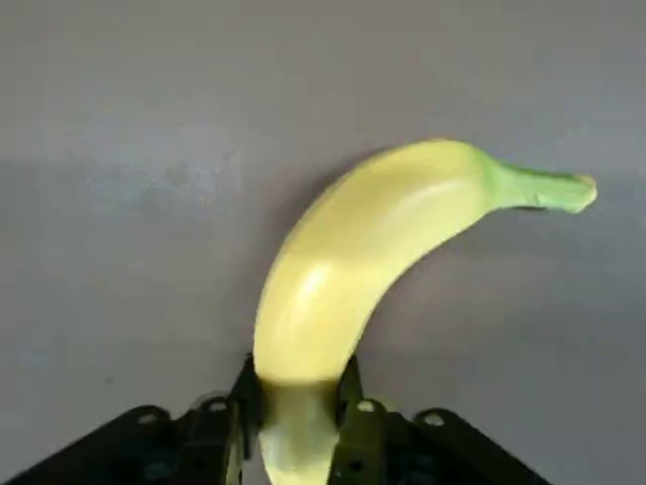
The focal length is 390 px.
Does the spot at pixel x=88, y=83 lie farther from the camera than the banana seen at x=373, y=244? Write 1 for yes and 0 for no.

1

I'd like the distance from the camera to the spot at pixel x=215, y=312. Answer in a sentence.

The spot at pixel x=215, y=312 appears at a camera distance of 6 in.

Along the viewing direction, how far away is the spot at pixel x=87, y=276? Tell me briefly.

The depth of the spot at pixel x=87, y=276 is 6 in.

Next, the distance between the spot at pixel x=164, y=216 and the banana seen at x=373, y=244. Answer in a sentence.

The segment joining the spot at pixel x=164, y=216 and the banana seen at x=373, y=244 has a length of 3 in.

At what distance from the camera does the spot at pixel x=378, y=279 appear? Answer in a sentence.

The camera sees the spot at pixel x=378, y=279 at a depth of 5 in.

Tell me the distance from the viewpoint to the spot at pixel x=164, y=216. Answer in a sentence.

From where the picture was taken, the spot at pixel x=164, y=216 is about 6 in away.

